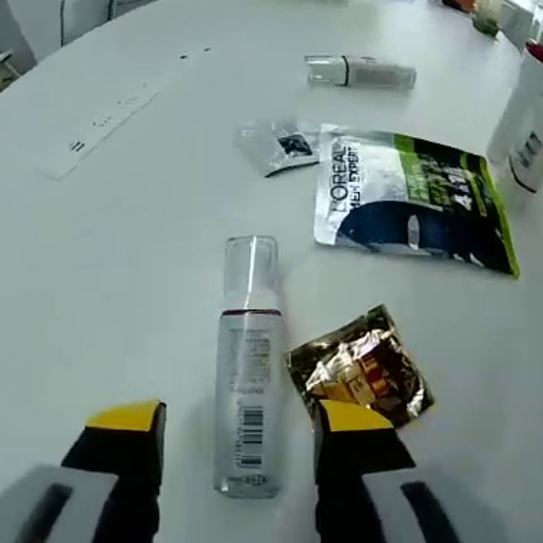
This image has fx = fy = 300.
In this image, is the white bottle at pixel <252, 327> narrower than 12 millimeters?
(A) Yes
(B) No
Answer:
(B) No
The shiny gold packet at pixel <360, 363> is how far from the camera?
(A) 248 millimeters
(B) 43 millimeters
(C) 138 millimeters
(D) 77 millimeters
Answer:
(C) 138 millimeters
